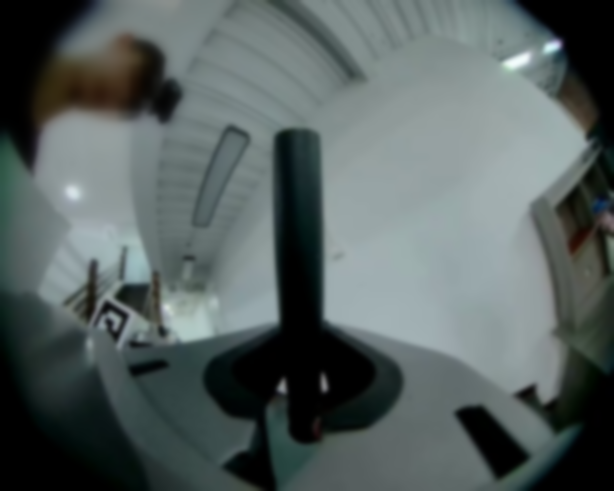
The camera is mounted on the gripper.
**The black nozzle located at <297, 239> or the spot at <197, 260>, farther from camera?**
The spot at <197, 260>

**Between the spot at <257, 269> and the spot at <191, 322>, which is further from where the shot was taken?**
The spot at <191, 322>

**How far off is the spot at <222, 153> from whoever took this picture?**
Roughly 0.90m

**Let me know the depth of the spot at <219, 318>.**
Roughly 2.63m

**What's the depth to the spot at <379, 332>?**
Roughly 0.73m

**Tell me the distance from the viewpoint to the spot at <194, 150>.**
Roughly 1.02m

